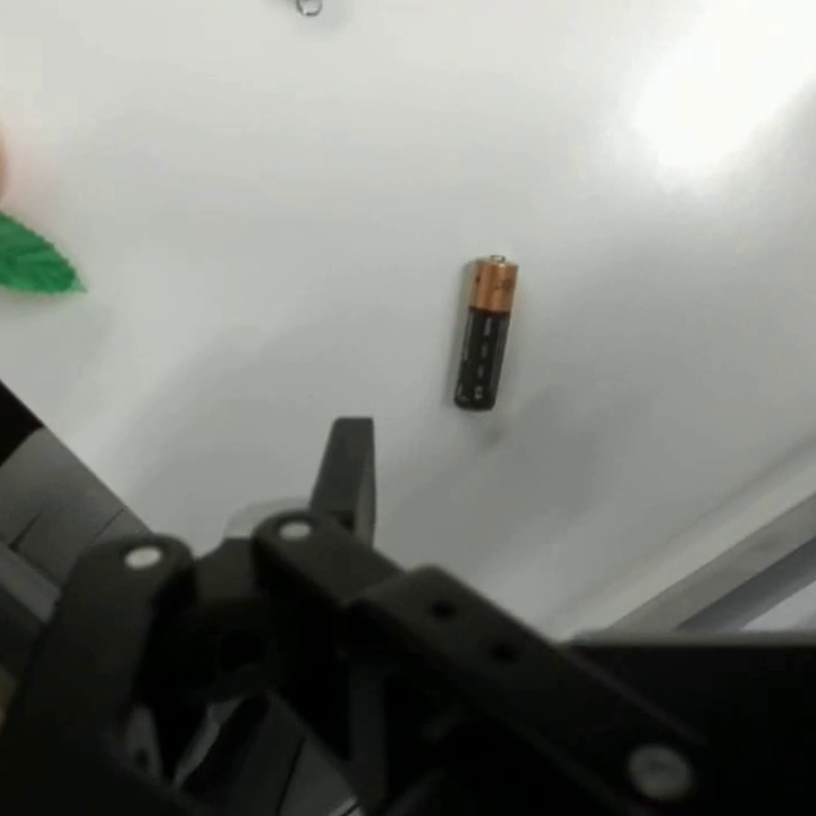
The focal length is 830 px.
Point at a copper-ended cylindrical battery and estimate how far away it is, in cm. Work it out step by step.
Location: (493, 270)
Edges: (474, 409), (498, 255)
Apparent size = sqrt((498 - 474)^2 + (409 - 255)^2) = 156 px
True size: about 4.9 cm
Depth = focal length * true size / apparent size = 830 * 4.9 / 156 = 26.1 cm
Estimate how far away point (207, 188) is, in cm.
26.4
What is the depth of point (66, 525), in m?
0.998
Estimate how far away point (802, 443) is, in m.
0.275
